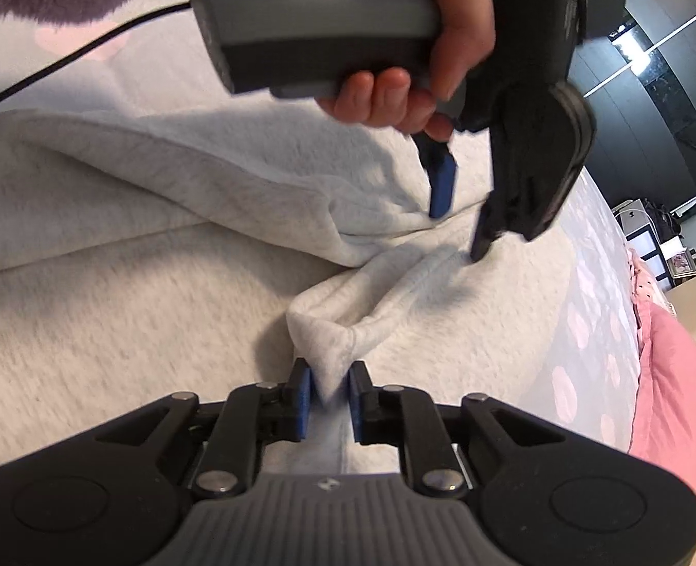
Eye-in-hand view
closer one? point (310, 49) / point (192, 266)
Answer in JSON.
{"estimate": "point (310, 49)"}
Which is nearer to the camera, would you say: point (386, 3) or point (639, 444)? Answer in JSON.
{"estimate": "point (386, 3)"}
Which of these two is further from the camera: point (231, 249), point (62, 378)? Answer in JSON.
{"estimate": "point (231, 249)"}
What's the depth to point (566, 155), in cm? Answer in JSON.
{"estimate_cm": 13}
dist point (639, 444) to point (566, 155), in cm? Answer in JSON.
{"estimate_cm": 66}
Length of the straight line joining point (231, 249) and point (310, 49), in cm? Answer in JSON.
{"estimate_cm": 12}
